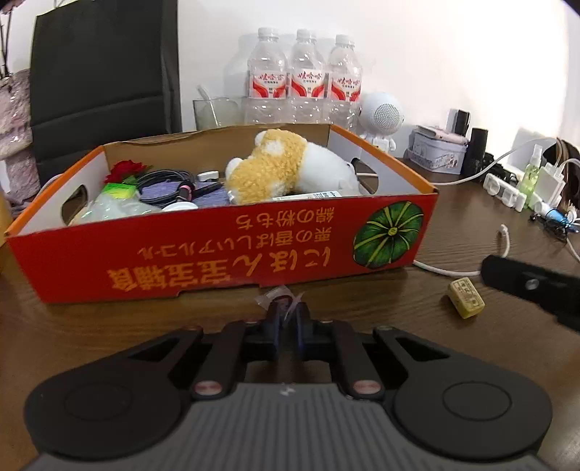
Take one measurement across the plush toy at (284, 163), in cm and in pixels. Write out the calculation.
Actual size ≈ 12.0 cm
Endpoints: (225, 169), (343, 159)
Size in pixels = √((343 − 225)² + (169 − 159)²) = 118 px
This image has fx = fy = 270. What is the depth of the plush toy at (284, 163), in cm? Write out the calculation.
Distance = focal length × actual size ÷ size in pixels = 270 × 12.0 ÷ 118 = 27.5 cm
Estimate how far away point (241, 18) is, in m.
0.333
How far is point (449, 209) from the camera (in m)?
0.333
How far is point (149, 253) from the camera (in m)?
0.152
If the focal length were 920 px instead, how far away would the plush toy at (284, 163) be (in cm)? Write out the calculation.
Distance = focal length × actual size ÷ size in pixels = 920 × 12.0 ÷ 118 = 93.6 cm
